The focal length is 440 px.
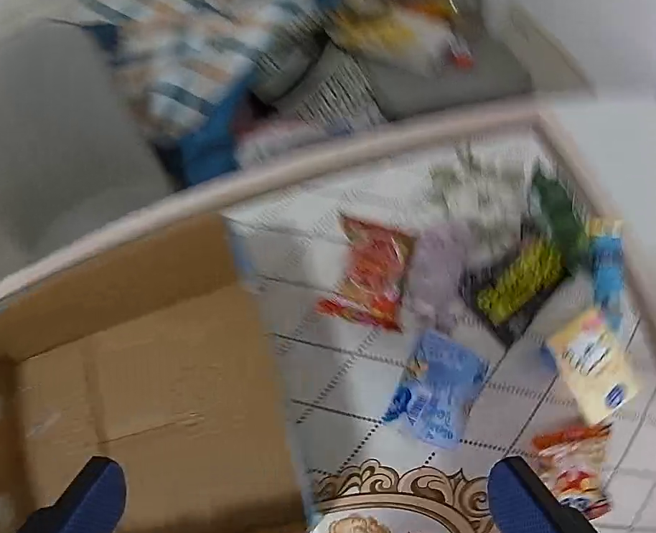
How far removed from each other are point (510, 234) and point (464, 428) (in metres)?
0.20

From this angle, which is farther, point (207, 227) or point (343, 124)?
point (343, 124)

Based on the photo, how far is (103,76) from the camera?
24.90 inches

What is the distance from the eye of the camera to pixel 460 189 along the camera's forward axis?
0.44 metres

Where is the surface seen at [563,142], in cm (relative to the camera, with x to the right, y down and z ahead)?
(28.5, -15.9, 46.7)

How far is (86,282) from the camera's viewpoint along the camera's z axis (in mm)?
332

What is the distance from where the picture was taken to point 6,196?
70.9 centimetres

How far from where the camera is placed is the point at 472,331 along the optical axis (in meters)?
0.38

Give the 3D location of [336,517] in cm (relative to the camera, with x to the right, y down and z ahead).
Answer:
(0.9, 20.3, 31.6)

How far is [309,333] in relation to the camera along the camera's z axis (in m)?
0.39

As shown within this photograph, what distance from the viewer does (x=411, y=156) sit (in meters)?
0.47

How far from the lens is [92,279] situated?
0.33 m

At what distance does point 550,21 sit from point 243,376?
945mm

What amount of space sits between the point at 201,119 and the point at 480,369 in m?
0.73

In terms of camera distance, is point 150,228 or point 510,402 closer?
point 510,402

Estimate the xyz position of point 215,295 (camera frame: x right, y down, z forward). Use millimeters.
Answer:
(-105, 26, 403)

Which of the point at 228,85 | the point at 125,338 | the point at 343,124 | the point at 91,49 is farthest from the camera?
the point at 343,124

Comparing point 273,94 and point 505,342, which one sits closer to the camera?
point 505,342

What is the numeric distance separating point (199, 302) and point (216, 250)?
0.231 feet

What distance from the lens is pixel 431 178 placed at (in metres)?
0.45

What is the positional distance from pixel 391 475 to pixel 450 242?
20.7 cm

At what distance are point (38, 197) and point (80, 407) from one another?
0.59 metres

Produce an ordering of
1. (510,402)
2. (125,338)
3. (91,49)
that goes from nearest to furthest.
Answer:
(510,402)
(125,338)
(91,49)
